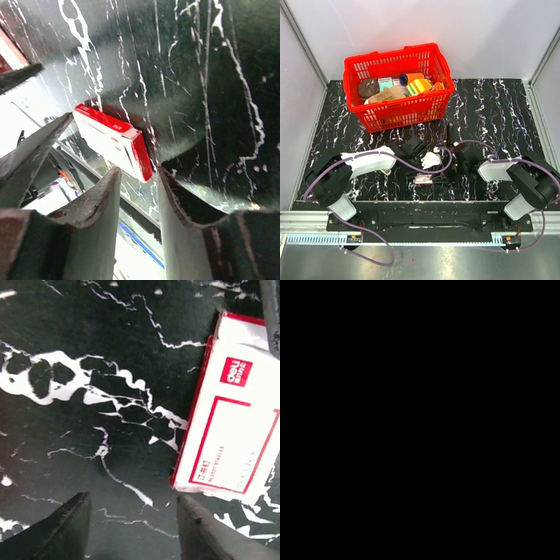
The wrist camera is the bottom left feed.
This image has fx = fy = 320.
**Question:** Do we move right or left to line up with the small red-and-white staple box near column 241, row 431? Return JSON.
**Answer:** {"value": "right"}

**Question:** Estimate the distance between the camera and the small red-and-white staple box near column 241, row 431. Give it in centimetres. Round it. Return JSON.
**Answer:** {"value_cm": 13}

